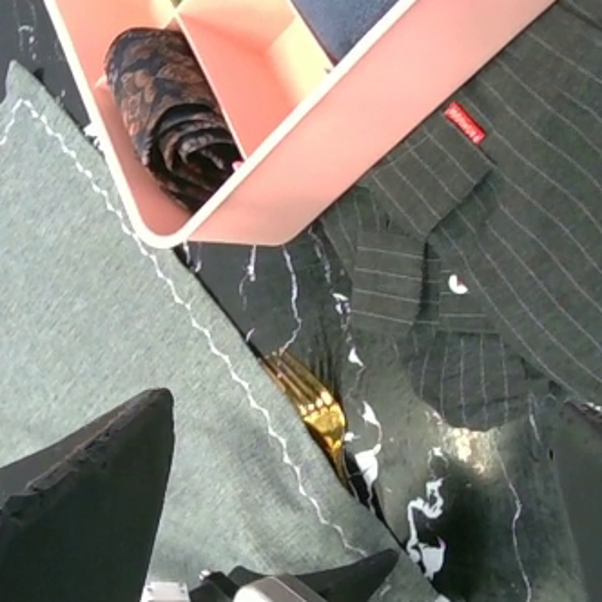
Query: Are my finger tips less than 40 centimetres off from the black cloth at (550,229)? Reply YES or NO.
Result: YES
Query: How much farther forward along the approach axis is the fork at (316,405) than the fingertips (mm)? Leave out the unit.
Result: 152
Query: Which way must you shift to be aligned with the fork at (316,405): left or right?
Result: left
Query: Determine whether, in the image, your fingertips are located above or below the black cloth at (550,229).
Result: below
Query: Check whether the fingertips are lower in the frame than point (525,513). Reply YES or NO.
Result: NO
